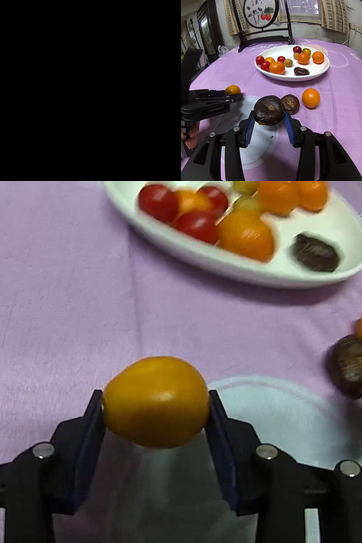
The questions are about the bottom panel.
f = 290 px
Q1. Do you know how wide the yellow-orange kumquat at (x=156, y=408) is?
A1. Around 3.9 cm, I'd say.

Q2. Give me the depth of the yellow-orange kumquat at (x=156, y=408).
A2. Approximately 9.8 cm.

